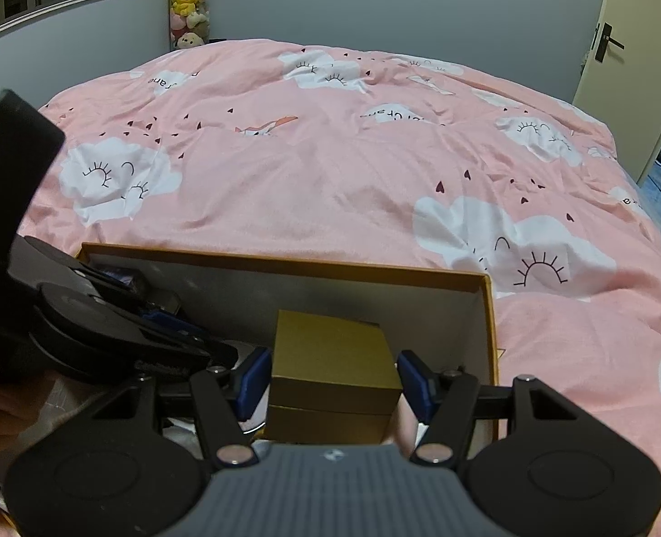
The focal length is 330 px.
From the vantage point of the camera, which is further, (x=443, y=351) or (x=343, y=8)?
(x=343, y=8)

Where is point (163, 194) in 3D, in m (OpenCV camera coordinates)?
(-0.215, -0.096, 0.395)

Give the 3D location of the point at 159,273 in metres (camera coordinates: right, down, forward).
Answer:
(-0.125, 0.003, 0.228)

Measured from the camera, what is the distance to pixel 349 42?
5.561 feet

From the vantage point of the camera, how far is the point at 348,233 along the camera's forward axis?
31.3cm

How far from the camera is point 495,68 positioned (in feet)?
5.107

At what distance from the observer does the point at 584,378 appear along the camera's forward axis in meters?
0.180

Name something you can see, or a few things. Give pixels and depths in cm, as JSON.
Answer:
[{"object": "gold cube box", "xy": [332, 360], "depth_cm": 14.4}, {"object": "pink cloud-print duvet", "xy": [341, 161], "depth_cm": 38.7}]

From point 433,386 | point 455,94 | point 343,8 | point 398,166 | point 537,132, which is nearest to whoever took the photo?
point 433,386

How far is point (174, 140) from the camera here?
1.551 ft

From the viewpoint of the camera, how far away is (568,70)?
138.2 centimetres

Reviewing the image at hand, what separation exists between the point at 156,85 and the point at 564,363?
88.8cm

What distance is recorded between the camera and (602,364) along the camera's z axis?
7.39 inches

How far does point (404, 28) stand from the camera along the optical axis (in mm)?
1555

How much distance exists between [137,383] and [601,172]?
0.873 metres

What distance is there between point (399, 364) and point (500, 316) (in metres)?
0.162

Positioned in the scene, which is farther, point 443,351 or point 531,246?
point 531,246

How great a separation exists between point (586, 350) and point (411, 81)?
839 millimetres
